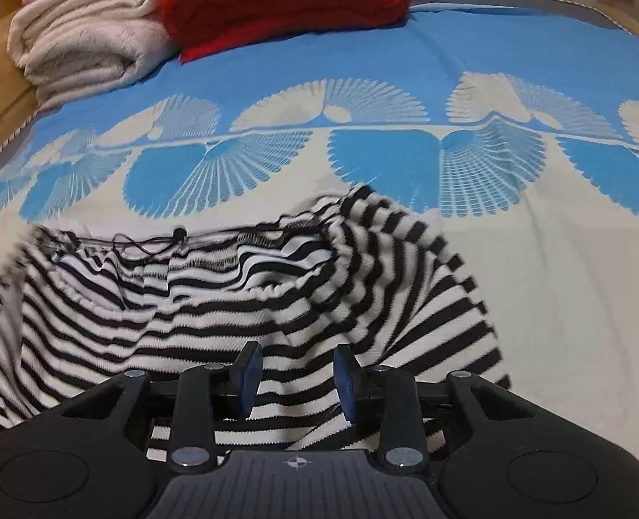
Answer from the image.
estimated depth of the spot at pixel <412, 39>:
620 millimetres
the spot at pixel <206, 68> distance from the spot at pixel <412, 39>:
443 millimetres
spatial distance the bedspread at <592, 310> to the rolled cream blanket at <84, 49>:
1140 millimetres
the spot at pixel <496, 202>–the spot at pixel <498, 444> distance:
305 millimetres
